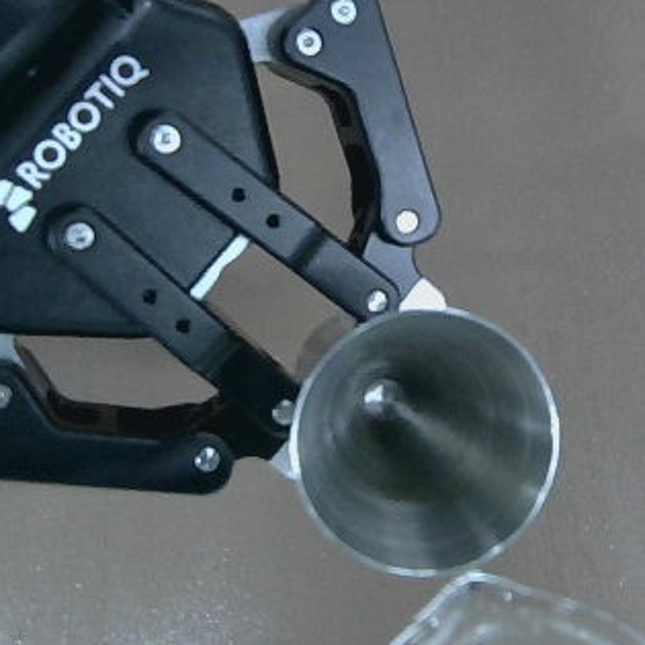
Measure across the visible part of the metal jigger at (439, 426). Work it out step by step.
True size ≈ 4.7 cm
Edge pixels: (331, 535), (520, 346)
Size in pixels = √((520 − 331)² + (535 − 346)²) = 267 px
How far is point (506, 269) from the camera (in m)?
0.38
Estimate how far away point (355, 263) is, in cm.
20.6
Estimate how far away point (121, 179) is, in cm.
19.0
